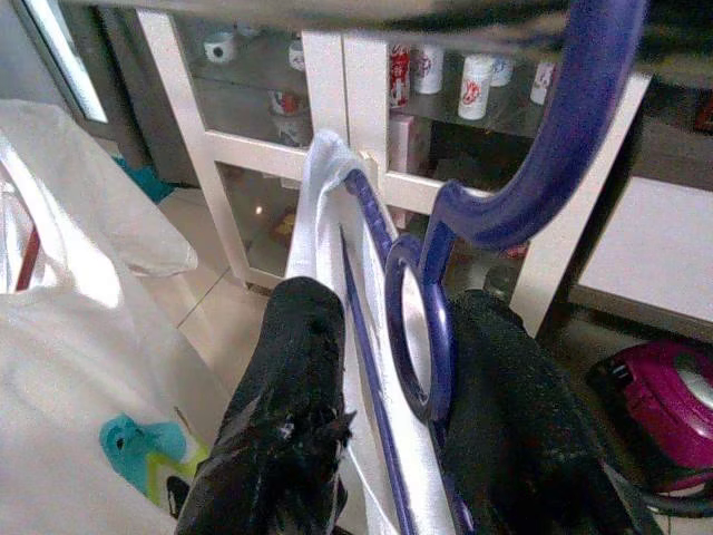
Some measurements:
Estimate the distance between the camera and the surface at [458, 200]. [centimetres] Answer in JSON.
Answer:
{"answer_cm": 6.7}
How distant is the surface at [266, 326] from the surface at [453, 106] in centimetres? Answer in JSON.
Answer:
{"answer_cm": 65.8}
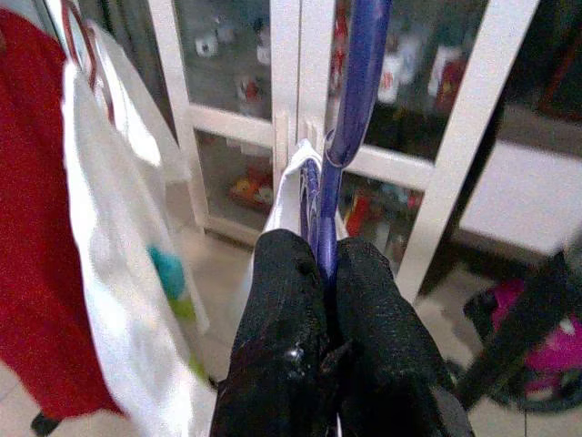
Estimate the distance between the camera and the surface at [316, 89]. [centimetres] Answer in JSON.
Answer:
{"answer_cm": 74.0}
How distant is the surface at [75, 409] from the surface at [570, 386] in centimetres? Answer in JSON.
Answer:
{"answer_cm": 100.9}
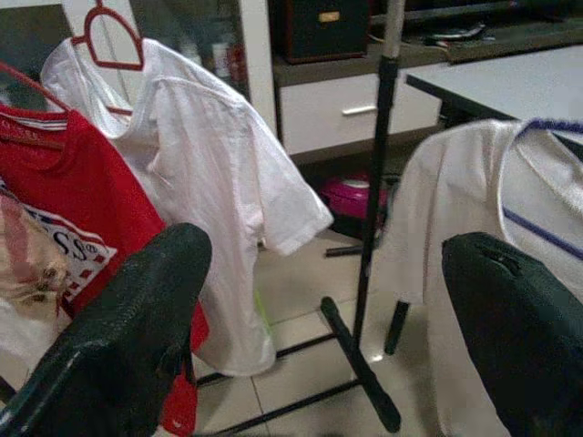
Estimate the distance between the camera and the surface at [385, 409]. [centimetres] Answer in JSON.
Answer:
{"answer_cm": 84.3}
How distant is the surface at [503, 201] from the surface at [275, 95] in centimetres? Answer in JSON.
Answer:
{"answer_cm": 80.7}
